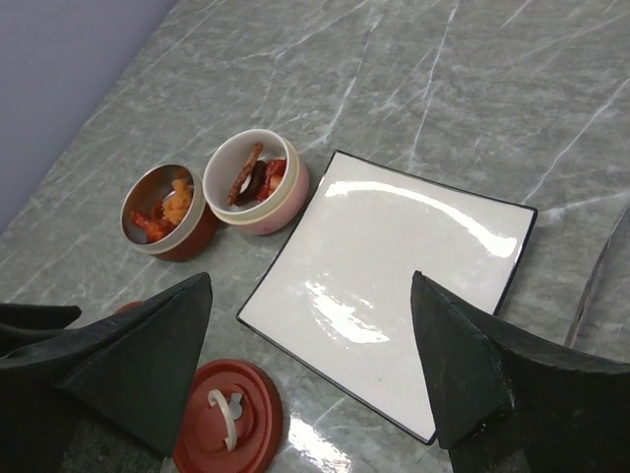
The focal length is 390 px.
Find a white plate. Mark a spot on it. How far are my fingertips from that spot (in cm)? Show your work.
Where the fingertips would meet: at (308, 282), depth ≈ 14.9 cm
White plate: at (331, 300), depth ≈ 37.8 cm
Forward = object depth − fingertip depth = 37.8 − 14.9 = 22.9 cm
Right of the fingertips ≈ 1.4 cm
Down from the fingertips ≈ 4.5 cm
Total distance = √(forward² + right² + down²) = √(22.9² + 1.4² + 4.5²) = 23.4 cm
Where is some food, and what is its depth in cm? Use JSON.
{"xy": [167, 216], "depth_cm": 46.3}
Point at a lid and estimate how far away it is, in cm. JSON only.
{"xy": [230, 431], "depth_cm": 34.0}
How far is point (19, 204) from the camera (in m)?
0.668
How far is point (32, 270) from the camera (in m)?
0.577
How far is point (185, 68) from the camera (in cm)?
64.2
